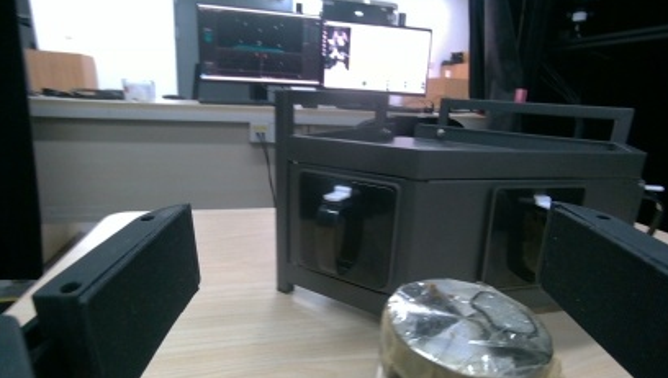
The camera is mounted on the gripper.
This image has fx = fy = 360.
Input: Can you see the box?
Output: Yes
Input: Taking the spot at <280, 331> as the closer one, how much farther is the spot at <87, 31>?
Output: It's 9.3 feet deeper.
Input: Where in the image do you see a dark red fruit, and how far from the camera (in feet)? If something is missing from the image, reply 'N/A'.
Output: N/A
